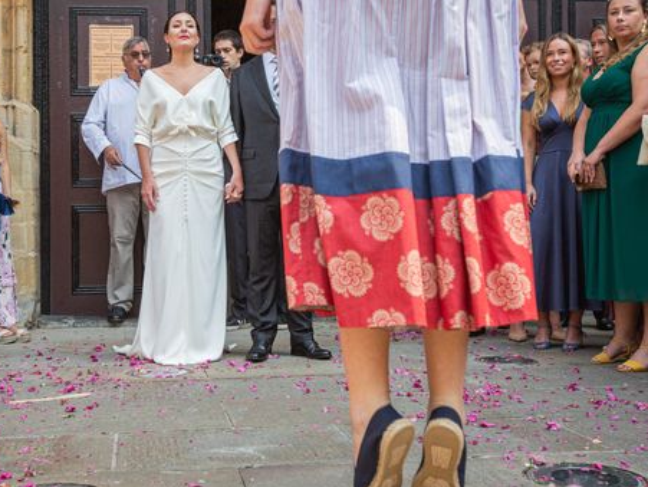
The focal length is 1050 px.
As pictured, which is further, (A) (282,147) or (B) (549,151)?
(B) (549,151)

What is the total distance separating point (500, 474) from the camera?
10.3 feet

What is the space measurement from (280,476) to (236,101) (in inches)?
138

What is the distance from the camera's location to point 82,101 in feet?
25.8

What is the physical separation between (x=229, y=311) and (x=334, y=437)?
4.23 m

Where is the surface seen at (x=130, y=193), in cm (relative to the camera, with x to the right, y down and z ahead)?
(-143, -37, 767)

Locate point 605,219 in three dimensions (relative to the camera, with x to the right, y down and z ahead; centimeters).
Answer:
(152, -13, 574)

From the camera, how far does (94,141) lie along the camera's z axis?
7.49 m

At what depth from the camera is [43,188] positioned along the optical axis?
25.6 ft

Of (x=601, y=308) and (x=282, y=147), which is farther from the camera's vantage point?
(x=601, y=308)

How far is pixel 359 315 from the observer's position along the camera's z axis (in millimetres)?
2152

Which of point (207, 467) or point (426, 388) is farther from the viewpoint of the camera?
point (426, 388)

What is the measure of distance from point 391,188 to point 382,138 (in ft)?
0.34

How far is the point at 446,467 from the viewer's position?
209 centimetres

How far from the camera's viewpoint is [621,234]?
221 inches

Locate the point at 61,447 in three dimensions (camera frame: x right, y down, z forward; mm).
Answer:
(-881, 684, 3494)

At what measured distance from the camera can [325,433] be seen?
3717 mm

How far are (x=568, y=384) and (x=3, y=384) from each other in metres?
2.67

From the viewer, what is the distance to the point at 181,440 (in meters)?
3.60

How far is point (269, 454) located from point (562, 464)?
91 cm

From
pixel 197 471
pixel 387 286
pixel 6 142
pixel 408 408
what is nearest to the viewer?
pixel 387 286

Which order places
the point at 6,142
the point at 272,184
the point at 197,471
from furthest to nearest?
the point at 6,142 → the point at 272,184 → the point at 197,471

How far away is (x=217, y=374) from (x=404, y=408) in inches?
56.7
